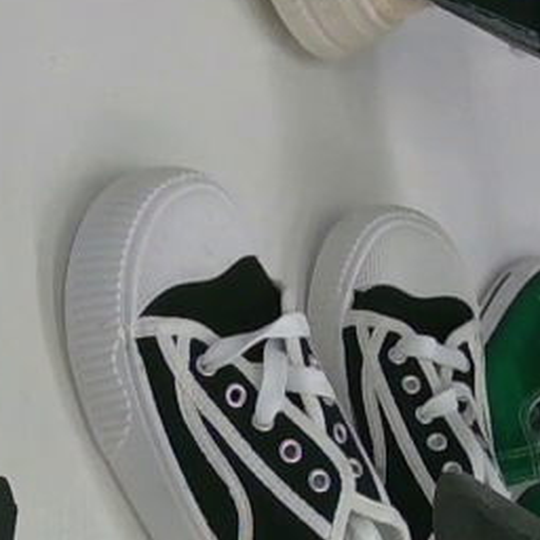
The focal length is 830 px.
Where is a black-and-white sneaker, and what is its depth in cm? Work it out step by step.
Location: (235, 454)
Endpoints: (136, 507), (339, 409)
Span in the image = sqrt((339 - 136)^2 + (507 - 409)^2) = 225 px
Actual span ≈ 9.0 cm
Distance = focal length * actual span / span in the image = 830 * 9.0 / 225 = 33.2 cm
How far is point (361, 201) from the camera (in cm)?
47.2
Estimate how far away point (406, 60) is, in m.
0.522
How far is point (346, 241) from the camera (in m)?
0.408
